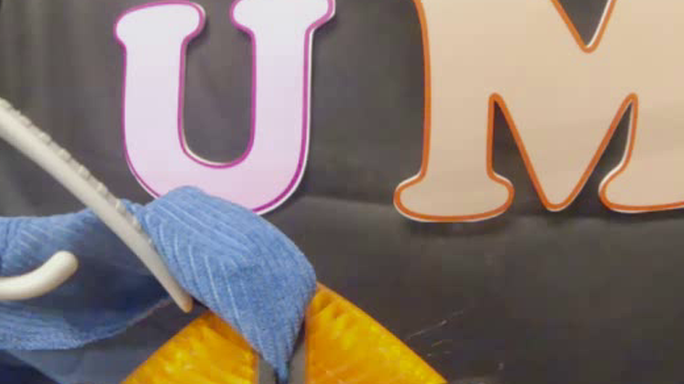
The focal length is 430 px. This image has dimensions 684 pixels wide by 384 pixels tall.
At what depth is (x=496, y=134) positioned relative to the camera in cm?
35.6

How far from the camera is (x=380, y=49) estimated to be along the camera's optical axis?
1.233 feet

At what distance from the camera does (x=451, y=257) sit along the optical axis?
1.325ft

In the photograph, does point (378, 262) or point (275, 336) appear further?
point (378, 262)

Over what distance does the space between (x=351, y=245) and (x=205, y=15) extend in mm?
332

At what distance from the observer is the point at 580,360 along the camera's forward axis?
38.7 cm

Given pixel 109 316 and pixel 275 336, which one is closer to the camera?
pixel 275 336

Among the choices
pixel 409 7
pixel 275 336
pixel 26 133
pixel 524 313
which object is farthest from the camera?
pixel 524 313

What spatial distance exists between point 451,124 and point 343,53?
0.131 metres

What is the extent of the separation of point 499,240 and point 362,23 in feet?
0.887

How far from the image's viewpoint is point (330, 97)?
0.404 metres

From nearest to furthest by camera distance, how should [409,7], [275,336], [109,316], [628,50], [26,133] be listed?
[26,133]
[275,336]
[109,316]
[628,50]
[409,7]

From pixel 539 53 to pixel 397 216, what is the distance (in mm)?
215

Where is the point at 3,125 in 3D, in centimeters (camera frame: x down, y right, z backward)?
(-1.2, -7.1, -6.7)

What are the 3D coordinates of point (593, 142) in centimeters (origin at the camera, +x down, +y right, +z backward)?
(-3.6, 22.8, -32.9)

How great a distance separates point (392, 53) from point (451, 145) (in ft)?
0.366

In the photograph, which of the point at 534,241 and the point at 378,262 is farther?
the point at 378,262

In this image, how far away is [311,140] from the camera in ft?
1.377

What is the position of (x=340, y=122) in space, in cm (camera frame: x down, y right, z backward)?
(-7.6, -0.1, -40.8)

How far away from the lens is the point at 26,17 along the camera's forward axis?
1.662 feet

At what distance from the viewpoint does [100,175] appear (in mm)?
505

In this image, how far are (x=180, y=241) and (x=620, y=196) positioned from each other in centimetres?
38.1

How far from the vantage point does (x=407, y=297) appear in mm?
429
